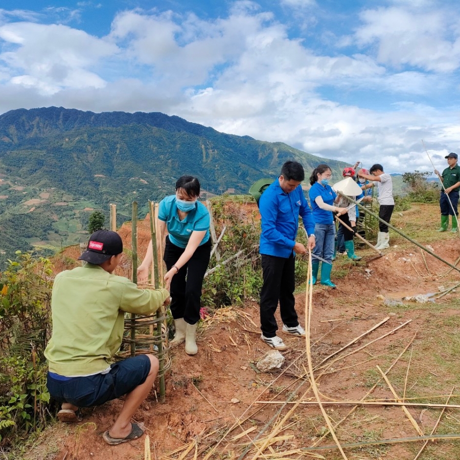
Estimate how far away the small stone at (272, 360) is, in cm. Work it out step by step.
Edges: (279, 351), (260, 371)
Actual span: about 27.6 cm
Span in the image = sqrt((279 - 260)^2 + (371 - 351)^2) = 28 px
Focal length: about 350 px
Depth = focal length * actual span / span in the image = 350 * 27.6 / 28 = 345.0 cm
